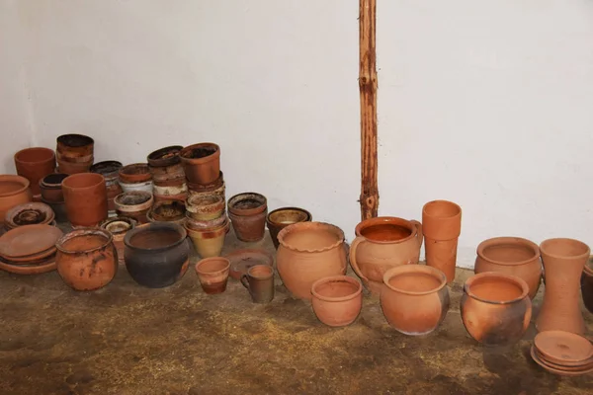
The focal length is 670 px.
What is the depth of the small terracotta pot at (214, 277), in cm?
467.6
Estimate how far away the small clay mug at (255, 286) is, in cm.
454.7
